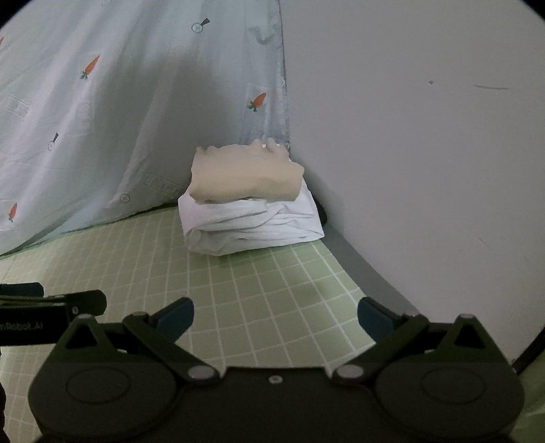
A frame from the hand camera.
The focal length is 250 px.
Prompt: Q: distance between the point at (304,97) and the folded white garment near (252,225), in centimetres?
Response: 29.2 centimetres

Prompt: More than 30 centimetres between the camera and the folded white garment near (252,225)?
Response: yes

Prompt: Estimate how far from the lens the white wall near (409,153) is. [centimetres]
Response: 24.9 centimetres

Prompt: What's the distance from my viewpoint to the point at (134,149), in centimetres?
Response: 53.3 centimetres

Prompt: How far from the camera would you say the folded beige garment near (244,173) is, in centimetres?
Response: 40.8 centimetres

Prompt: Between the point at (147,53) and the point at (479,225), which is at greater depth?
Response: the point at (147,53)

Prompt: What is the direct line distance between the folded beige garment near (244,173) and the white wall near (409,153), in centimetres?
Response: 25.7 centimetres

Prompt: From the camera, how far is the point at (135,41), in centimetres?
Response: 38.6 centimetres

